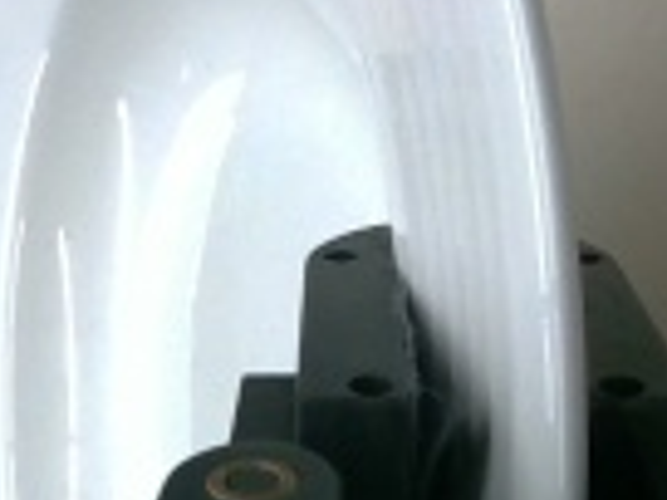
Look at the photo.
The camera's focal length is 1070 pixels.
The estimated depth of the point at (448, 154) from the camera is 0.087 meters.
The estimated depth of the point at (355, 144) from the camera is 0.151 meters.
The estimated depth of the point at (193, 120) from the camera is 0.192 meters.
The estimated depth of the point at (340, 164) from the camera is 0.156 meters.
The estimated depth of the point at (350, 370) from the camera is 0.088 meters.
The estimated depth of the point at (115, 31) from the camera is 0.192 meters.
